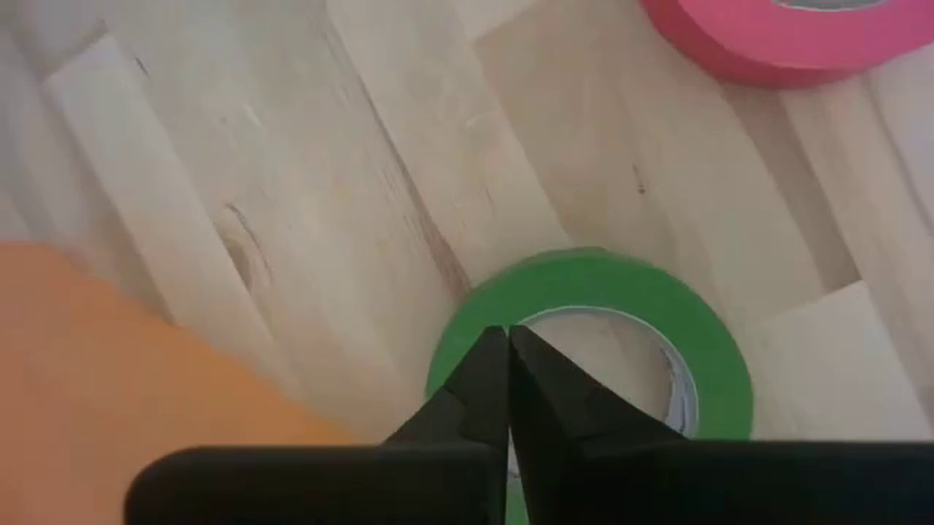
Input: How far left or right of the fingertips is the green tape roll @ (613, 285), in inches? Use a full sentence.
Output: Measured left/right from the fingertips, the green tape roll @ (613, 285) sits 1.7 in right.
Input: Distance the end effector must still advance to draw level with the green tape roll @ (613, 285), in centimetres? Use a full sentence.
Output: Along where the gripper points, the separation between its tips and the green tape roll @ (613, 285) is 5.7 cm.
